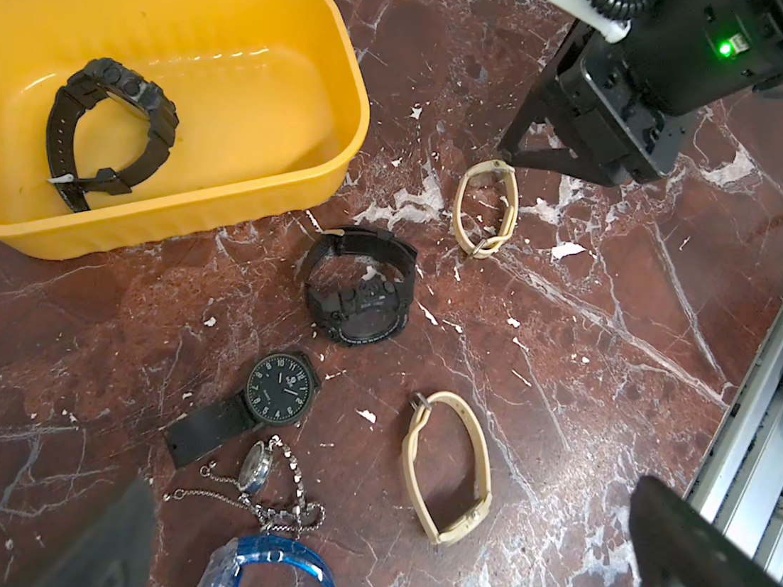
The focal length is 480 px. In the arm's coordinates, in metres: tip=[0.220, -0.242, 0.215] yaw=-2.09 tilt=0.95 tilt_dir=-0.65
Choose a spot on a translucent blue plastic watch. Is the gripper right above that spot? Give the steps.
Translucent blue plastic watch: pixel (265, 547)
Spot straight below the gripper: (335, 496)
Error right in the image ≈ -0.035 m
Error up in the image ≈ -0.021 m
Image right, in the arm's axes = (cos(yaw), sin(yaw)) = (cos(-2.09), sin(-2.09)) = (-0.496, -0.868)
Image up, in the arm's axes = (-sin(yaw), cos(yaw)) = (0.868, -0.496)
Move = error right × image right + error up × image up = -0.035 × (-0.496, -0.868) + (-0.021) × (0.868, -0.496) = (-0.001, 0.041) m
Goal = tip + move = (0.220, -0.242) + (-0.001, 0.041) = (0.219, -0.201) m
Distance to move = √((-0.001)² + 0.041²) = 0.041 m
Lined up (within 0.02 m)? 0.041 ≥ 0.02, so no
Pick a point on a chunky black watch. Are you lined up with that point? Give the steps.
Chunky black watch: pixel (103, 80)
Spot straight below the gripper: (335, 496)
Error right in the image ≈ -0.158 m
Error up in the image ≈ 0.216 m
Image right, in the arm's axes = (cos(yaw), sin(yaw)) = (cos(-2.09), sin(-2.09)) = (-0.496, -0.868)
Image up, in the arm's axes = (-sin(yaw), cos(yaw)) = (0.868, -0.496)
Move = error right × image right + error up × image up = -0.158 × (-0.496, -0.868) + 0.216 × (0.868, -0.496) = (0.266, 0.030) m
Goal = tip + move = (0.220, -0.242) + (0.266, 0.030) = (0.486, -0.212) m
Distance to move = √(0.266² + 0.030²) = 0.268 m
Lined up (within 0.02 m)? 0.268 ≥ 0.02, so no
